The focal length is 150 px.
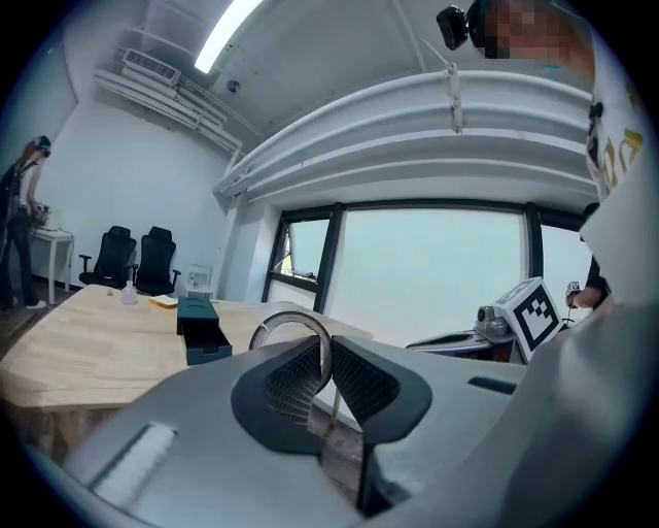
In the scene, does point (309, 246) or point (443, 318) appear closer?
point (443, 318)

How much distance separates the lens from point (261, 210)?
1985 millimetres

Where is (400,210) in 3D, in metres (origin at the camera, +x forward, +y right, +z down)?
(1.289, 0.633, -0.461)

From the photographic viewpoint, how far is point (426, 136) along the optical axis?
763mm

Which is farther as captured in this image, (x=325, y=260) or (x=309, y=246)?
(x=309, y=246)

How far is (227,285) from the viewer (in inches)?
88.12

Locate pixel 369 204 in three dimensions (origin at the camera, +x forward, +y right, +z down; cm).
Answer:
(142.0, 38.1, -55.3)

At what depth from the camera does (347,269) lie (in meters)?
1.499

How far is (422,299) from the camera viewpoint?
108.5cm

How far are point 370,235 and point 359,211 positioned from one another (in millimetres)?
288

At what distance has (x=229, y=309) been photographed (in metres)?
0.766

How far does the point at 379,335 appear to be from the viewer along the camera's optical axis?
4.011ft

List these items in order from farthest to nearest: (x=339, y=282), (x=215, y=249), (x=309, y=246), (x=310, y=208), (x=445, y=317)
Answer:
(x=215, y=249) → (x=309, y=246) → (x=310, y=208) → (x=339, y=282) → (x=445, y=317)

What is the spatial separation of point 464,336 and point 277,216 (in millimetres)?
2239

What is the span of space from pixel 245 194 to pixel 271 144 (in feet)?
4.707

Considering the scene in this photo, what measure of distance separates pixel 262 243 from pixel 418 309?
6.199 ft

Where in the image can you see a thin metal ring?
(289, 316)

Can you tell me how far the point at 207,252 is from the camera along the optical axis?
221.4 cm
